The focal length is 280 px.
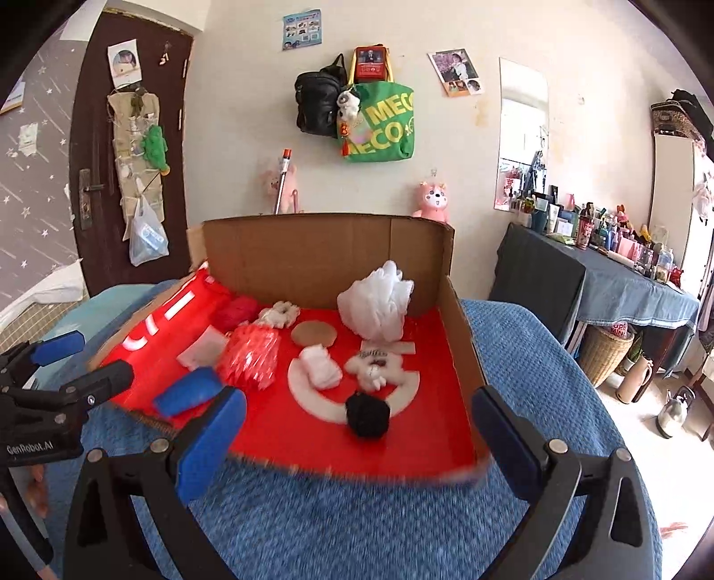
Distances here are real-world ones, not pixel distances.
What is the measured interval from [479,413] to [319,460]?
0.14 metres

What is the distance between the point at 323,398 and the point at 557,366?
0.29 m

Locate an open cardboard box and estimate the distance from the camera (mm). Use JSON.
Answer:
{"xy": [321, 249], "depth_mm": 354}

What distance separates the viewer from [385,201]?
1250 millimetres

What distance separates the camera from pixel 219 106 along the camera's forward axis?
3.427ft

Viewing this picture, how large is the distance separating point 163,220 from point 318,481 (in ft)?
5.12

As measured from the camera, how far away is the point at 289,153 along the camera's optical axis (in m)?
1.10

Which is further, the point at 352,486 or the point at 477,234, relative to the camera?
the point at 477,234

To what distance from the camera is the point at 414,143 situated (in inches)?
42.05

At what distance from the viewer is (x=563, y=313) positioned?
2.416ft

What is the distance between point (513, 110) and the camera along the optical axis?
0.93 meters

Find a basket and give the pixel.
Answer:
(602, 352)

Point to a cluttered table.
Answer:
(625,277)

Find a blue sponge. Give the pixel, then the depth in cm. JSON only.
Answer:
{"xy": [190, 391], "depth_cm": 22.0}

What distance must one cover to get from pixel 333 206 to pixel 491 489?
4.327ft

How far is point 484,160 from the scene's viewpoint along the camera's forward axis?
109.2cm

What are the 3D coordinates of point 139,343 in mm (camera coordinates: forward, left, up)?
(247, 259, -40)

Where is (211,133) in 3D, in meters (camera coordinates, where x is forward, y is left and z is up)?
(1.123, 0.810, 0.979)

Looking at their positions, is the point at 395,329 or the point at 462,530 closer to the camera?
the point at 462,530

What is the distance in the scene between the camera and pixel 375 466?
183 millimetres

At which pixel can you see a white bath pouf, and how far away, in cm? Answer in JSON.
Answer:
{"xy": [377, 304], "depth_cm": 29.1}

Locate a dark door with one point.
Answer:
(95, 141)

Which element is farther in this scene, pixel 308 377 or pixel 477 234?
pixel 477 234
